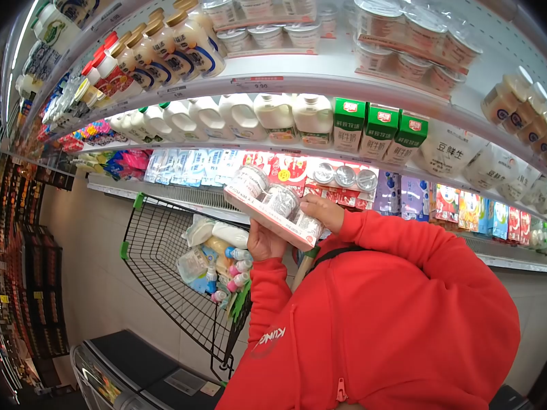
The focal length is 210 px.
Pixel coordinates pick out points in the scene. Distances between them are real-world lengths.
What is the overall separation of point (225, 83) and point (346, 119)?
282 mm

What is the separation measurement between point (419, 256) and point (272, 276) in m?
0.302

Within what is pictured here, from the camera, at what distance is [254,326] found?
0.402m

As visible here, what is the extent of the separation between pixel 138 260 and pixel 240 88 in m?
0.958

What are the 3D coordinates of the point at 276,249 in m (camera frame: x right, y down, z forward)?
(0.007, 0.098, 0.456)

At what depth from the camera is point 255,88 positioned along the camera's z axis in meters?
0.366

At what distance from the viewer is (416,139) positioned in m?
0.405

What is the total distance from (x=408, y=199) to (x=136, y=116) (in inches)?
44.27

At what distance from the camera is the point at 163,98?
0.435 metres

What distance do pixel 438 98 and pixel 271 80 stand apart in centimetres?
32.1

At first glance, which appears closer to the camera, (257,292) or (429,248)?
(429,248)

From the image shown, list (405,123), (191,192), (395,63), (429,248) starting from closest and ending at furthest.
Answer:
(395,63), (429,248), (405,123), (191,192)

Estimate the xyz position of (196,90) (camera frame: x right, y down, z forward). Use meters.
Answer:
(-0.169, -0.254, 0.396)

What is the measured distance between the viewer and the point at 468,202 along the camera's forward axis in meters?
0.594

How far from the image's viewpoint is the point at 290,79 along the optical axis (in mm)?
340

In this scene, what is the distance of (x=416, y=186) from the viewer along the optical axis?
73.5 centimetres

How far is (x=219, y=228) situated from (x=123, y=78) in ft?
2.262

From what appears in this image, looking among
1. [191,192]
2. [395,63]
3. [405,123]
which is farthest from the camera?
[191,192]

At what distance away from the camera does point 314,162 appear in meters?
0.727

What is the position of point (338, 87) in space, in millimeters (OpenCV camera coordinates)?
(124, -228, 350)

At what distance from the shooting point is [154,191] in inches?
46.42

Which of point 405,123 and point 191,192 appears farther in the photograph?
point 191,192
